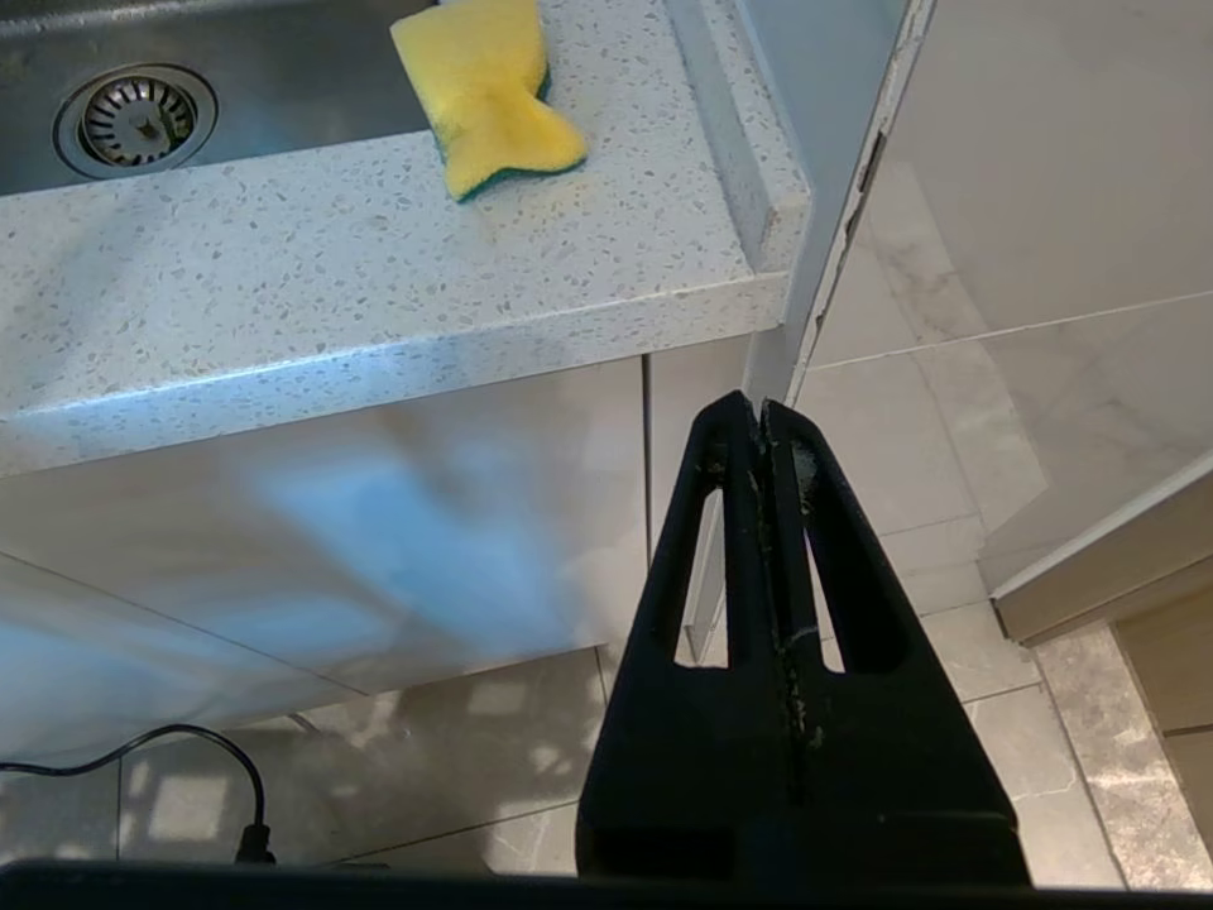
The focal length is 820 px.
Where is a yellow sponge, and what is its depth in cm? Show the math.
Position in the image: (484, 89)
Edge pixels: (426, 113), (546, 72)
Apparent span = √((546 − 426)² + (113 − 72)²) = 127 px
Actual span ≈ 5.0 cm
Distance from the camera = focal length × actual span ÷ apparent span = 820 × 5.0 ÷ 127 = 32.3 cm
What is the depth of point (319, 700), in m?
0.926
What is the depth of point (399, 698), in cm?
97.6
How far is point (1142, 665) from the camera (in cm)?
100.3
